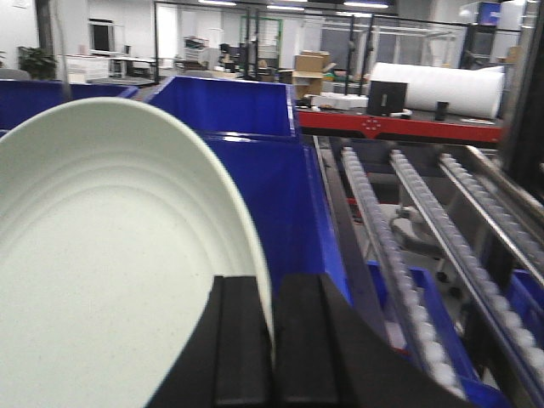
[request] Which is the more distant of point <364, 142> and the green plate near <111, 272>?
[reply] Point <364, 142>
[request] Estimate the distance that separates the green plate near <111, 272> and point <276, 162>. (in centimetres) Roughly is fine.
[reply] Around 61 centimetres
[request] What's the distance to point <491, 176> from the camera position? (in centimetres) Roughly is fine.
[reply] Around 115 centimetres
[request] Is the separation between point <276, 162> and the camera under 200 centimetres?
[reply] Yep
